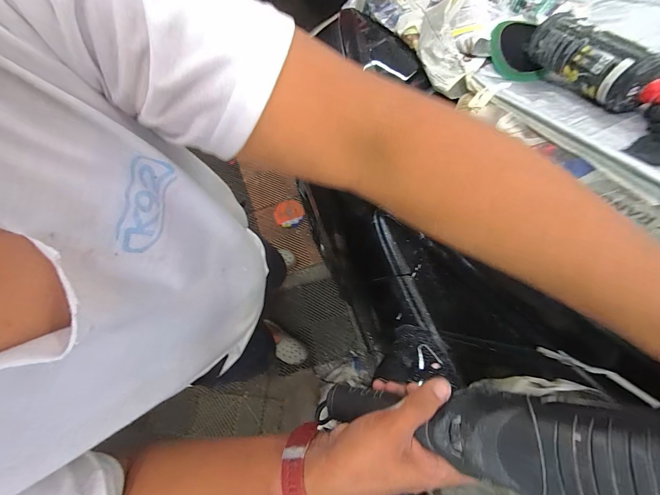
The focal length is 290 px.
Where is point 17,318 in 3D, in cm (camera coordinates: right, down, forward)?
(-18.7, 4.2, 17.1)

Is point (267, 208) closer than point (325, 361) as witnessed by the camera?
No

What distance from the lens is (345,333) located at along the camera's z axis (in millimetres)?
1455

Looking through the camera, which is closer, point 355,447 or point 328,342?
point 355,447

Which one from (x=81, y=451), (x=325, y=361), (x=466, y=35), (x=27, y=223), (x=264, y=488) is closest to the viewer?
(x=27, y=223)

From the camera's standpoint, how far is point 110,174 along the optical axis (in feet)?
0.631

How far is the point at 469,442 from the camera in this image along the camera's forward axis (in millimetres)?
228

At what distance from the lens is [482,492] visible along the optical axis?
0.489 metres

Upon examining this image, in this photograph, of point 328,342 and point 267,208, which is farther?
point 267,208

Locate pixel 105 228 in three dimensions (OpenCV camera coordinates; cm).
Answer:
(-15.8, -1.3, 20.1)

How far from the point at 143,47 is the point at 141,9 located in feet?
0.054

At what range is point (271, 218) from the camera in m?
1.588

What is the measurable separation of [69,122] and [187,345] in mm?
251

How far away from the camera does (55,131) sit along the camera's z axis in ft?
0.539

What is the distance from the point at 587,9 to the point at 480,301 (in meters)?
0.777

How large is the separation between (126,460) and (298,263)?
124.4 cm

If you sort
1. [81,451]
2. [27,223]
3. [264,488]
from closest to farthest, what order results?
[27,223] → [81,451] → [264,488]

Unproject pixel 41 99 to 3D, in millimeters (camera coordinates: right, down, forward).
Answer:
(-155, -80, 154)

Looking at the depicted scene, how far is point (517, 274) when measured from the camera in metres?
0.199

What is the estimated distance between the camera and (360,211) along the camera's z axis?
2.979 feet

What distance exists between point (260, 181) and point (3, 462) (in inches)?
60.40

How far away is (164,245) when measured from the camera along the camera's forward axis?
253 mm

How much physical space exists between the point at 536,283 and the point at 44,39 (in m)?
0.313
